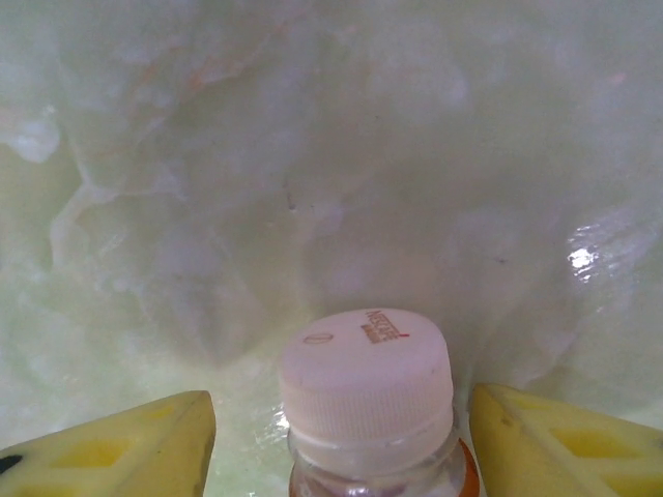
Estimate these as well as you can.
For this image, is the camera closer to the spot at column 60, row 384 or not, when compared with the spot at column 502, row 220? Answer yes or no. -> No.
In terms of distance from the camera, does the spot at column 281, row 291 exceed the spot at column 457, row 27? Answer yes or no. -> Yes.
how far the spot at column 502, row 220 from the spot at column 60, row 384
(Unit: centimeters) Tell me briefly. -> Close to 12.8 cm.
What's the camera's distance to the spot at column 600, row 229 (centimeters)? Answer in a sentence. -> Its depth is about 7.7 cm.
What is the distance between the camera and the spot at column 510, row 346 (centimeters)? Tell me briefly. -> About 8.8 cm.
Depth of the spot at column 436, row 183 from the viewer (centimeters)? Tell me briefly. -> Estimated at 7.9 cm.
